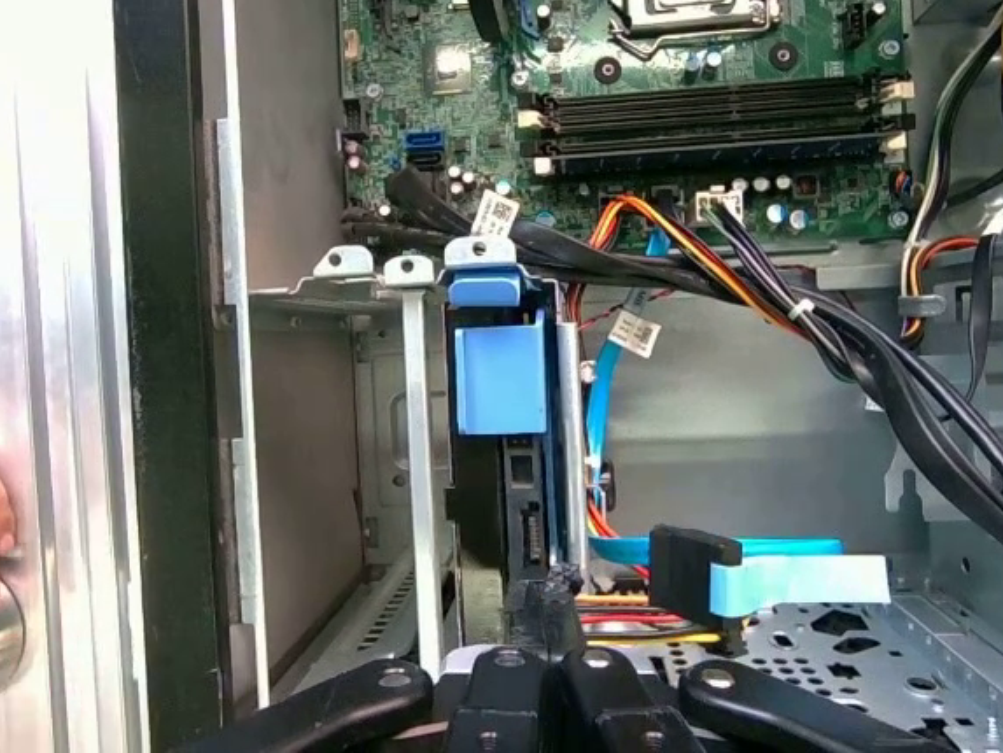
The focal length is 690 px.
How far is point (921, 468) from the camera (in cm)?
19.8
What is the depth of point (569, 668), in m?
0.112
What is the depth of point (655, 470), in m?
0.320
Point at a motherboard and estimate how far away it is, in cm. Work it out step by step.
Position in the image: (561, 62)
Endpoints: (343, 77), (905, 77)
Span in pixels = 905 - 343 = 562 px
Real span ≈ 24.0 cm
Distance from the camera = focal length × real span / span in pixels = 690 × 24.0 / 562 = 29.5 cm
